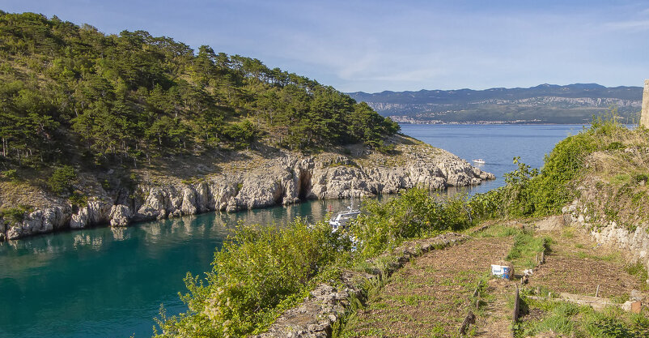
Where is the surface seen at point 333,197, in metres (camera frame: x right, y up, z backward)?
(1.52, -4.15, -65.17)

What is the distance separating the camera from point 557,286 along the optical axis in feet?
32.9

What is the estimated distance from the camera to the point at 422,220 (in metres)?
19.6

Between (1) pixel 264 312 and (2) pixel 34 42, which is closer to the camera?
(1) pixel 264 312

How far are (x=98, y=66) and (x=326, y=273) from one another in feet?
228

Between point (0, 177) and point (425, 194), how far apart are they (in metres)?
45.2

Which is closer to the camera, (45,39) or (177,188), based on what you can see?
(177,188)

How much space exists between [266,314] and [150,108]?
201 feet

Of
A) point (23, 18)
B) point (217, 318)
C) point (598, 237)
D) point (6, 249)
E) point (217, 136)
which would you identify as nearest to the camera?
point (217, 318)

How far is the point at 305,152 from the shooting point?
6829 cm

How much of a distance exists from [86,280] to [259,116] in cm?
4532

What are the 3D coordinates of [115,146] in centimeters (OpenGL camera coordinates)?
(-2480, 257, -5709)

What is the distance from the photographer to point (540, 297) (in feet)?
30.7

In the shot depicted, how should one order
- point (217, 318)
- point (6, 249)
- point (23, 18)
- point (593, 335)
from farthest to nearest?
point (23, 18) > point (6, 249) > point (217, 318) > point (593, 335)

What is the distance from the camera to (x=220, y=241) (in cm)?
4377

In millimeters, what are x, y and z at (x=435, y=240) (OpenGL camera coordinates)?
(3827, -2442, -15143)

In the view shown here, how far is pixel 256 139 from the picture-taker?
68261 mm

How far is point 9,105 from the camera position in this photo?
5287 centimetres

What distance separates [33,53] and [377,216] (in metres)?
71.9

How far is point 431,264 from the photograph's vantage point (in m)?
12.6

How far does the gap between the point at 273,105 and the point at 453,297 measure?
6777 centimetres

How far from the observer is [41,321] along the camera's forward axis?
27093 mm

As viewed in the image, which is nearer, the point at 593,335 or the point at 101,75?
the point at 593,335
